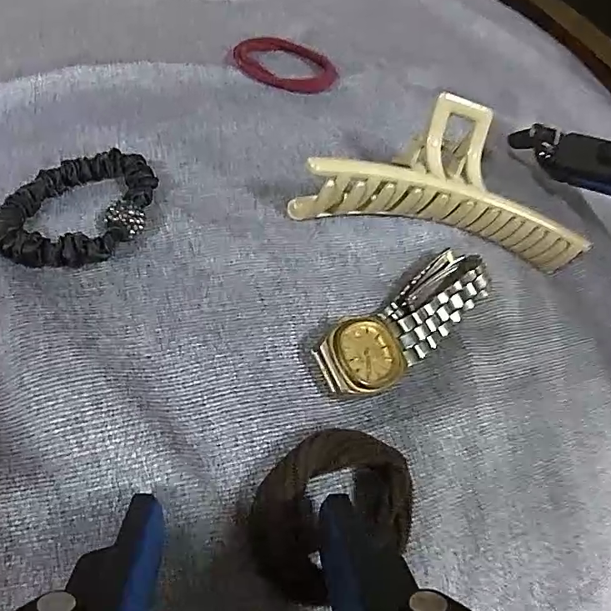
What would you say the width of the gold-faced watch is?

That'd be about 0.022 meters.

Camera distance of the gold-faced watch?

Roughly 0.149 meters from the viewpoint.

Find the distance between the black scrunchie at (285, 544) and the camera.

The black scrunchie at (285, 544) sits about 0.123 meters away.

